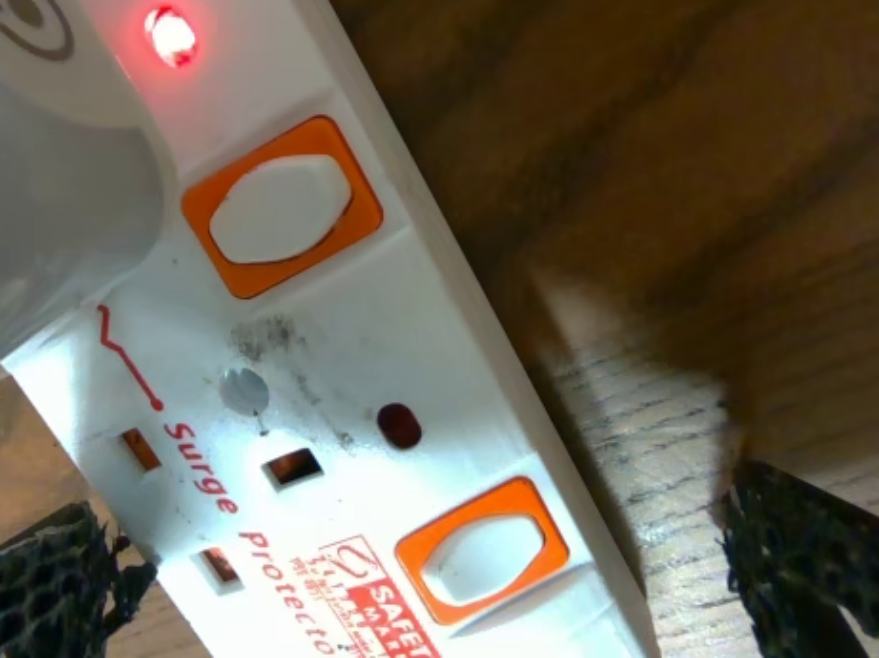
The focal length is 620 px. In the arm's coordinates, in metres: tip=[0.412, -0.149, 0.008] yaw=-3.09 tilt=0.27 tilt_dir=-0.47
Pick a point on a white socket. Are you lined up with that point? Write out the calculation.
White socket: at (365, 411)
Spot straight below the gripper: (392, 539)
Offset right in the picture ≈ -0.001 m
Offset up in the picture ≈ 0.026 m
Picture right, in the arm's axes = (cos(yaw), sin(yaw)) = (cos(-3.09), sin(-3.09)) = (-0.999, -0.052)
Picture up, in the arm's axes = (-sin(yaw), cos(yaw)) = (0.052, -0.999)
Move = offset right · picture right + offset up · picture up = -0.001 · (-0.999, -0.052) + 0.026 · (0.052, -0.999) = (0.002, -0.026) m
Goal = tip + move = (0.412, -0.149) + (0.002, -0.026) = (0.414, -0.175) m
Distance to move = √(0.002² + (-0.026)²) = 0.026 m
Lined up (within 0.02 m)? 0.026 ≥ 0.02, so no
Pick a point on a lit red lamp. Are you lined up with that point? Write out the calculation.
Lit red lamp: at (174, 35)
Spot straight below the gripper: (392, 539)
Offset right in the picture ≈ -0.022 m
Offset up in the picture ≈ 0.071 m
Picture right, in the arm's axes = (cos(yaw), sin(yaw)) = (cos(-3.09), sin(-3.09)) = (-0.999, -0.052)
Picture up, in the arm's axes = (-sin(yaw), cos(yaw)) = (0.052, -0.999)
Move = offset right · picture right + offset up · picture up = -0.022 · (-0.999, -0.052) + 0.071 · (0.052, -0.999) = (0.026, -0.070) m
Goal = tip + move = (0.412, -0.149) + (0.026, -0.070) = (0.438, -0.219) m
Distance to move = √(0.026² + (-0.070)²) = 0.075 m
Lined up (within 0.02 m)? 0.075 ≥ 0.02, so no
